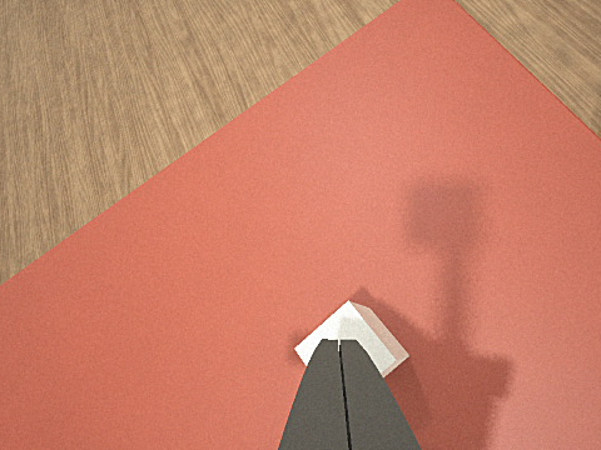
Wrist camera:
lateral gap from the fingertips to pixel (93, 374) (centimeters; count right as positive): -18
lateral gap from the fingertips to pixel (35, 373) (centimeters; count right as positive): -25
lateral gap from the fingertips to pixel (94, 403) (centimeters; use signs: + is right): -18
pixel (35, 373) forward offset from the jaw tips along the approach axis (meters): 0.10
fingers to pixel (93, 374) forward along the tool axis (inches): 3
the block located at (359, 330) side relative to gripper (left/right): right
